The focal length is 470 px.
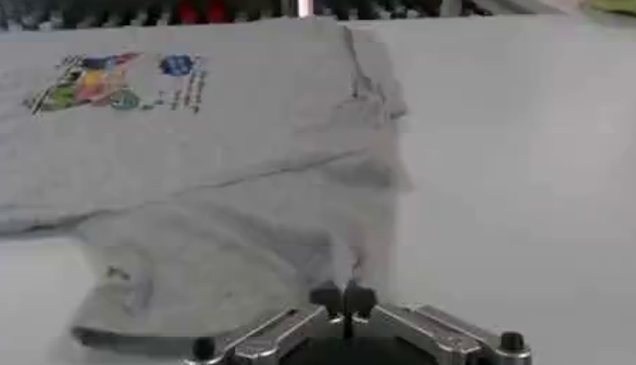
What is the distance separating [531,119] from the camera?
0.392 meters

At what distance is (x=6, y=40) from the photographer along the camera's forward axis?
21.57 inches

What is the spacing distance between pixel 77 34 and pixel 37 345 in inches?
18.25

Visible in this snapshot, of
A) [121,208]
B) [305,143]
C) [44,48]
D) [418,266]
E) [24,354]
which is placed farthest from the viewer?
[44,48]

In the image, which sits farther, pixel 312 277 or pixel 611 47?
pixel 611 47

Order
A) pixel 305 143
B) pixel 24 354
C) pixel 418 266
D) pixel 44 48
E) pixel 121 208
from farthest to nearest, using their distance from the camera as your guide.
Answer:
pixel 44 48
pixel 305 143
pixel 121 208
pixel 418 266
pixel 24 354

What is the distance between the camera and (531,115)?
0.400 m

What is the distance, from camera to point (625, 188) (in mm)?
309

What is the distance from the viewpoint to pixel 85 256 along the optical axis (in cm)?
25.6

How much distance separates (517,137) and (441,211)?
4.87 inches

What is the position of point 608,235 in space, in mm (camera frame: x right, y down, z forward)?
(172, 31, 270)

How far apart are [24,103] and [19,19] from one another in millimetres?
1204

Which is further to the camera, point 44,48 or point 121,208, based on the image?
point 44,48

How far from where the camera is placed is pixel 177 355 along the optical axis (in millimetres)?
205

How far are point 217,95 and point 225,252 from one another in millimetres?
208

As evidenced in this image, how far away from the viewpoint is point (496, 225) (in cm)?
27.7

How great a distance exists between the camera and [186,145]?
35.2cm

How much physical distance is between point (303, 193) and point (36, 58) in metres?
0.374

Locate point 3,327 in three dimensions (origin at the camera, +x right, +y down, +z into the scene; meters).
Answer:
(-0.146, 0.067, 0.217)

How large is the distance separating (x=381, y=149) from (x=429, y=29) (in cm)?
31.7

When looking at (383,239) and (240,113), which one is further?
(240,113)

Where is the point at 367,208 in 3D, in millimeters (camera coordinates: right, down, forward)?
(31, 16, 290)

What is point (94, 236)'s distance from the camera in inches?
10.59
